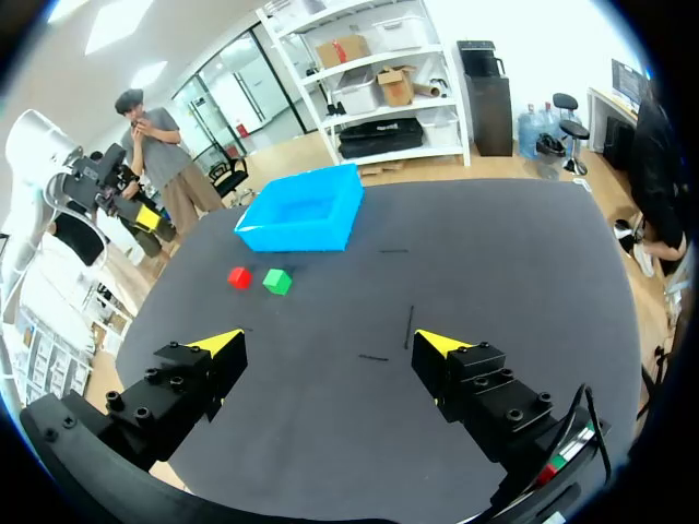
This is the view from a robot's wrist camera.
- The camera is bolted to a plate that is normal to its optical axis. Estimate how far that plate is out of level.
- 43 degrees
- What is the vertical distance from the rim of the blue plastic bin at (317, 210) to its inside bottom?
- 7 cm
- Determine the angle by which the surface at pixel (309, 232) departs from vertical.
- 3 degrees
